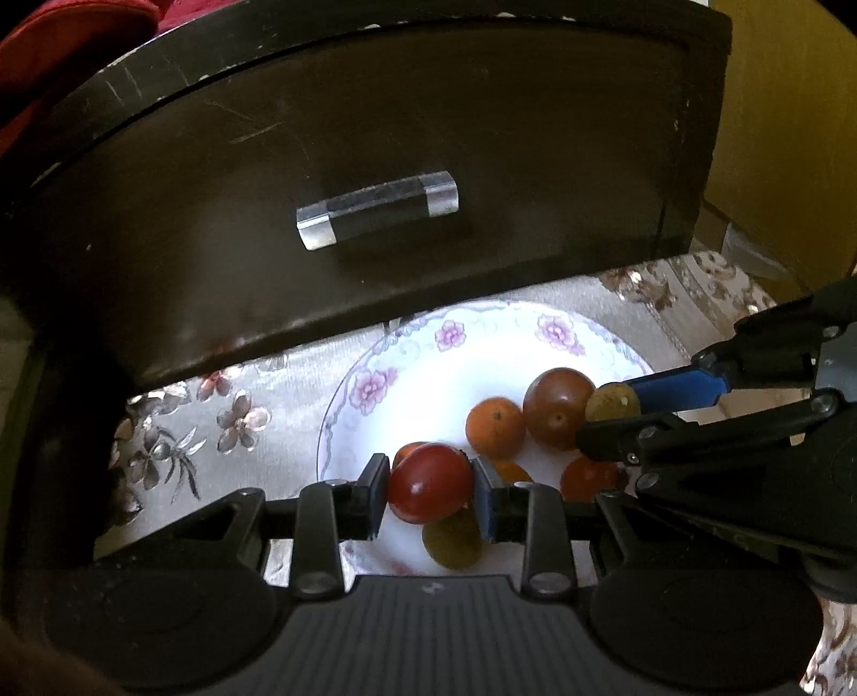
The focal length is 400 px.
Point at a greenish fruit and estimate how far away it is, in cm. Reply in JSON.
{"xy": [453, 541], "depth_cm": 15.8}
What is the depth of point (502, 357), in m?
0.238
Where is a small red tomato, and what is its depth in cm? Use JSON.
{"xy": [589, 477], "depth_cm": 16.8}
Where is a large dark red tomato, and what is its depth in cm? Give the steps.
Location: (557, 406)
Opposite edges: (542, 444), (568, 367)
Size in pixels = √((568 − 542)² + (444 − 367)²) = 81 px
True size ≈ 3.9 cm
Distance from the camera = focal length × true size ÷ size in pixels = 400 × 3.9 ÷ 81 = 19.3 cm
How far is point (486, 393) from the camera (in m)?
0.228
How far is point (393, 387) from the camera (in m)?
0.229
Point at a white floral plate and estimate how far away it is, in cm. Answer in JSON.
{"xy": [413, 370], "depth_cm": 23.4}
